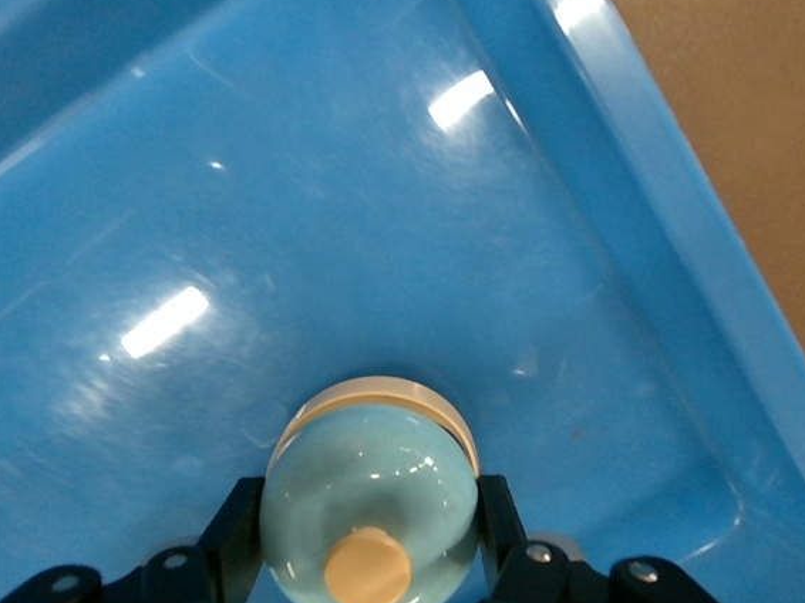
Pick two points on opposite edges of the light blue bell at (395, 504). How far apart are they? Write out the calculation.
Actual span: about 5.3 cm
Endpoints: (260, 504), (477, 504)
Apparent span = 477 - 260 = 217 px
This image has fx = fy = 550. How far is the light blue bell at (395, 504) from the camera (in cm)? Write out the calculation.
Depth = focal length * actual span / apparent span = 550 * 5.3 / 217 = 13.4 cm
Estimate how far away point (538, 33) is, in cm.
13.1
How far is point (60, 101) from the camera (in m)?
0.154
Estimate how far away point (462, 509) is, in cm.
13.1
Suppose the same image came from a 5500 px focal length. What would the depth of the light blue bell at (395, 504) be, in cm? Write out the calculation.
Depth = focal length * actual span / apparent span = 5500 * 5.3 / 217 = 134.3 cm
